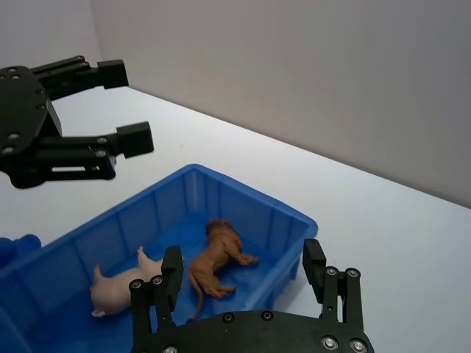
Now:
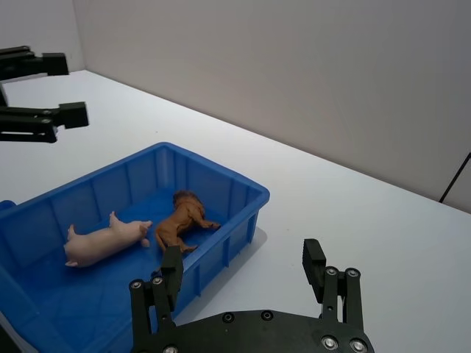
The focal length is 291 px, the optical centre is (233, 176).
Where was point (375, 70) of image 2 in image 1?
[431, 74]
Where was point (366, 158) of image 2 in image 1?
[416, 172]
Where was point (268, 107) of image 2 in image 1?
[302, 115]
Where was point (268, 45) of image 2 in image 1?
[303, 49]
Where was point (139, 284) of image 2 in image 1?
on the gripper
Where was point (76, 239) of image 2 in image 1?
[102, 283]
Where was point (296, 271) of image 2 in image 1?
hidden
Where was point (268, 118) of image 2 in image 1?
[302, 128]
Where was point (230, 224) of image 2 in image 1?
[277, 270]
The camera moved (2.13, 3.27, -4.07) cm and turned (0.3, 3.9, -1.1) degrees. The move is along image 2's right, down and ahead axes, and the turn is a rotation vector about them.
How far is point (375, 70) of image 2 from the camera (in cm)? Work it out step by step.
Same point in image 1: (431, 74)
Lens distortion: small
With the camera's turn undone = (431, 74) rotated by (-0.3, -3.9, 1.1) degrees = (405, 83)
Parallax in x = 405 − 375 = 30 px
Pixels from centre = 405 − 233 = 172 px
Depth = (focal length × move right − pixels from centre × move ahead) ÷ parallax = (291 × 2.13 − 172 × (-4.07)) ÷ 30 = (619.83 − (-700.04)) ÷ 30 = 1319.87 ÷ 30 = 44.0 cm
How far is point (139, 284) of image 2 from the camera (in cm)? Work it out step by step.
Same point in image 1: it moves with the camera, so can't triangulate
Depth ≈ 14.6 cm
